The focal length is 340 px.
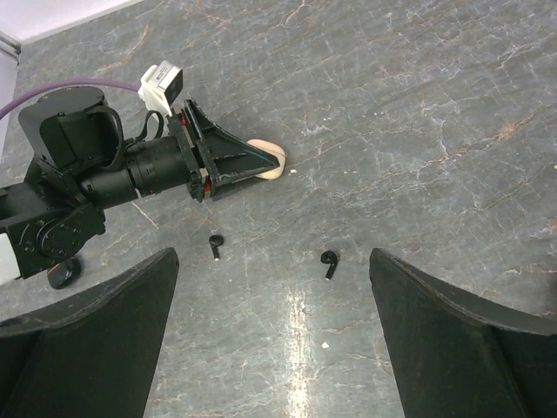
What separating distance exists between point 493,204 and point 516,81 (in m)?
0.13

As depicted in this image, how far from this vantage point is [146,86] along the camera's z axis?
37.3cm

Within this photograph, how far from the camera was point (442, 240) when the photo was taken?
343 mm

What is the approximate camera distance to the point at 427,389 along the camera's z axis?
0.306ft

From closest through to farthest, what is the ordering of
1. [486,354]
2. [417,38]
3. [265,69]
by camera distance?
[486,354] → [417,38] → [265,69]

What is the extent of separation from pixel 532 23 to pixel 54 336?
47.8 cm

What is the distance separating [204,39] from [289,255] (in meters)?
0.36

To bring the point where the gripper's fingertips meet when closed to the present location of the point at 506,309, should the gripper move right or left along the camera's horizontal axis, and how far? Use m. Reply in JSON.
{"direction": "right", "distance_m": 0.058}

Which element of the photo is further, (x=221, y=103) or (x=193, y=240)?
(x=221, y=103)

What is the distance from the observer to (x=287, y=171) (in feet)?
1.39

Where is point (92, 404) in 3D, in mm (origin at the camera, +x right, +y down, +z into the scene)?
(-45, 47, 81)

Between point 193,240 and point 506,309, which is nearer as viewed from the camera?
point 506,309

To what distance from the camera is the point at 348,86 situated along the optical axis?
0.42 meters

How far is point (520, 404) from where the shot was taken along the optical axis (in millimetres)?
62

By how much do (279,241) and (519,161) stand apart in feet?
0.86

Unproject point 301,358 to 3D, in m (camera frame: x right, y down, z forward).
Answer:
(0.027, 0.163, 0.371)

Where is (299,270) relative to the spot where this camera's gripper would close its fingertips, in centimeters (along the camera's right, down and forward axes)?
(2.8, 4.9, 24.3)

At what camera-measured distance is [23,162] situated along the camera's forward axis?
2.059ft

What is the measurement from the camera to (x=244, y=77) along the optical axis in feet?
1.57

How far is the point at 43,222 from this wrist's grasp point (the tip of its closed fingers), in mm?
243

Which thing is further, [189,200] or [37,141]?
[189,200]

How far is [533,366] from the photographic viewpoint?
0.181ft

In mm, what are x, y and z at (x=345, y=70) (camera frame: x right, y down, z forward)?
(85, -174, 423)

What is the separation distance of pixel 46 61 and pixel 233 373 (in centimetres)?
68.8

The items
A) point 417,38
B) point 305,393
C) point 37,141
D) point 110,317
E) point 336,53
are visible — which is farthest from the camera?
point 336,53

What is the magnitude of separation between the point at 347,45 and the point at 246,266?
30.4 cm

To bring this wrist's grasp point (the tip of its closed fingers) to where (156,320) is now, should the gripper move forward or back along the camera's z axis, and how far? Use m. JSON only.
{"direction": "back", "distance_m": 0.026}
